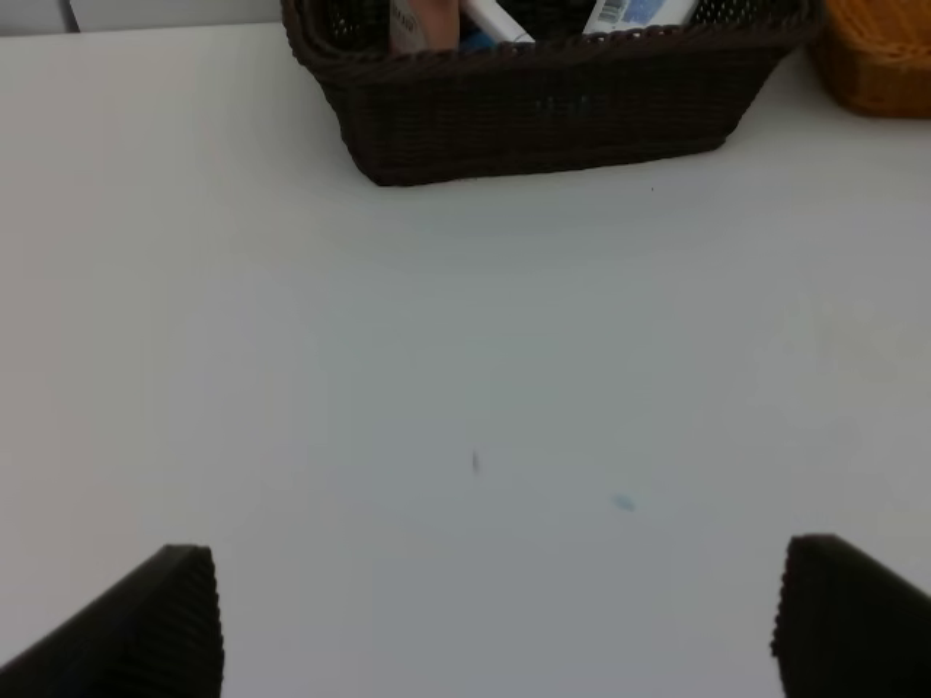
[INFO] wrist-cam fingertip alignment to the dark basket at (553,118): right by 4.2 cm / up by 0.6 cm
[INFO] remaining TCP advance to the dark basket: 38.4 cm
